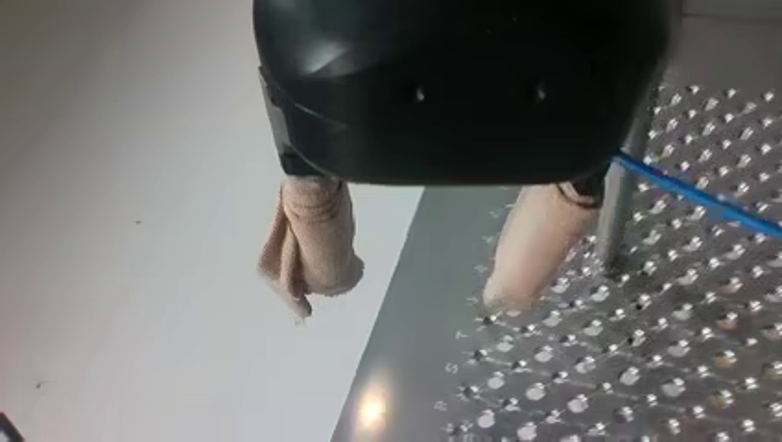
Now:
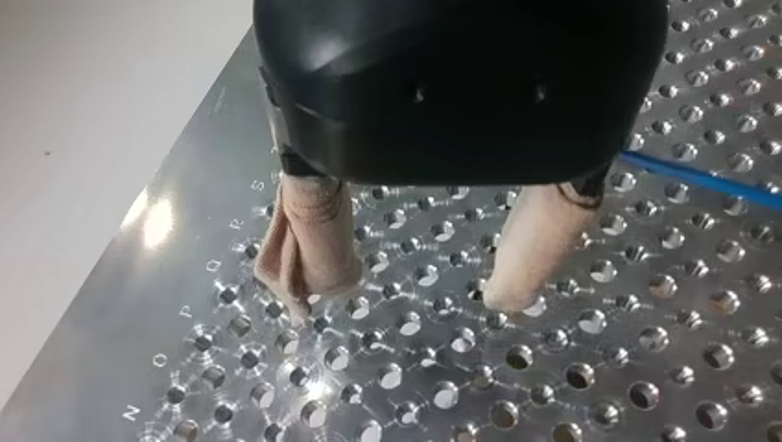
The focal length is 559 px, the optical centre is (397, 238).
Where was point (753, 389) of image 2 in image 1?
out of view
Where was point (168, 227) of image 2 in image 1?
[382, 409]
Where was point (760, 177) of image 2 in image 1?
out of view
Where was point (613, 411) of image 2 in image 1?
out of view
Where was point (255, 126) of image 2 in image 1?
[437, 310]
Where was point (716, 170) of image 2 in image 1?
out of view
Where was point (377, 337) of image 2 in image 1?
out of view
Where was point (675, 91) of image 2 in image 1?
out of view
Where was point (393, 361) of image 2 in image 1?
out of view
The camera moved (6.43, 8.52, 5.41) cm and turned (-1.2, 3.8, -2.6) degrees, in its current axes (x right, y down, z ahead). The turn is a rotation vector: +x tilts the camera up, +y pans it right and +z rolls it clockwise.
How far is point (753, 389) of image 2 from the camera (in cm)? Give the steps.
In image 1: out of view, so can't triangulate
Depth by eye ≈ 17.5 cm
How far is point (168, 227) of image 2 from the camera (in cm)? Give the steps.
In image 1: (382, 409)
Lens distortion: small
With the camera's turn undone = (382, 409) rotated by (1.2, -3.8, 2.6) degrees = (338, 395)
Disparity in x = 338 − 168 = 170 px
Pixels from centre = 338 − 397 = -59 px
Depth = (focal length × move right − pixels from centre × move ahead) ÷ disparity = (559 × 6.43 − (-59) × 5.41) ÷ 170 = (3594.37 − (-319.19)) ÷ 170 = 3913.56 ÷ 170 = 23.0 cm
